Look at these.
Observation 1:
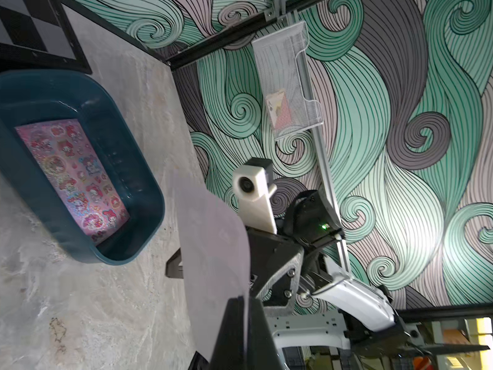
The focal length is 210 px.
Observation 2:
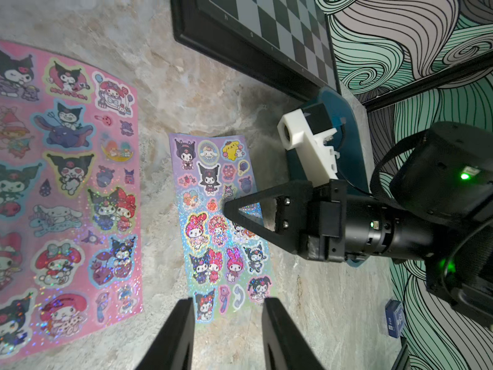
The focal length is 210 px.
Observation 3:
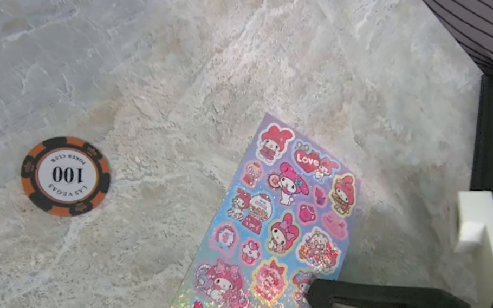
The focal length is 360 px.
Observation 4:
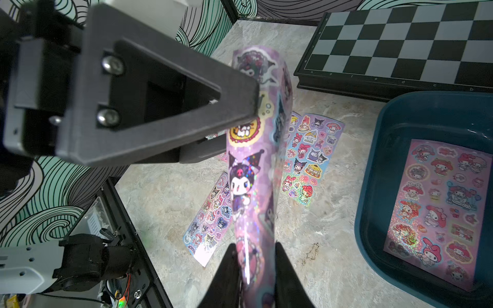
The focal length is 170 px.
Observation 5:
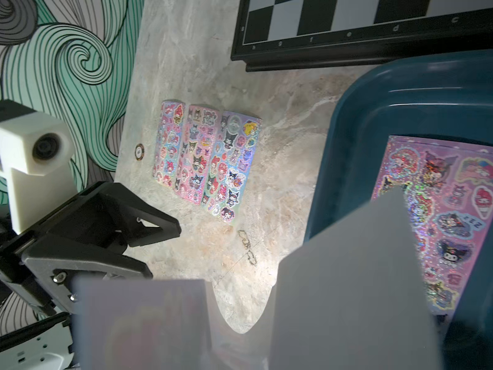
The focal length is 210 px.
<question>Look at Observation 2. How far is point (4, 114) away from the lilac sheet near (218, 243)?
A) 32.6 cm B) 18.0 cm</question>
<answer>B</answer>
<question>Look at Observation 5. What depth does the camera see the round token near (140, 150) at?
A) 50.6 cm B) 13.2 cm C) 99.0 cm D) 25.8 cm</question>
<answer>A</answer>
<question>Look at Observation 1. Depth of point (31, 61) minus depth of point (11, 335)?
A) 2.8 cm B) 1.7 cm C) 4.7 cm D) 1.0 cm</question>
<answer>C</answer>
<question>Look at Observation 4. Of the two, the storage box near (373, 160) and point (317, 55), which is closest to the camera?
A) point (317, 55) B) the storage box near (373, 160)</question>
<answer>B</answer>
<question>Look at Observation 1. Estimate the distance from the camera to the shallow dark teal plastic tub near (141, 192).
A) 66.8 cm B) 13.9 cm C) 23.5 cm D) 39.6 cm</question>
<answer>D</answer>
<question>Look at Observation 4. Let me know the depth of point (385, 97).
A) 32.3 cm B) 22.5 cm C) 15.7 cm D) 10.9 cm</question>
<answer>A</answer>
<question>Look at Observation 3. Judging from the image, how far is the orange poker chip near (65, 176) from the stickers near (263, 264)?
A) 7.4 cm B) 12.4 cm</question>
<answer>B</answer>
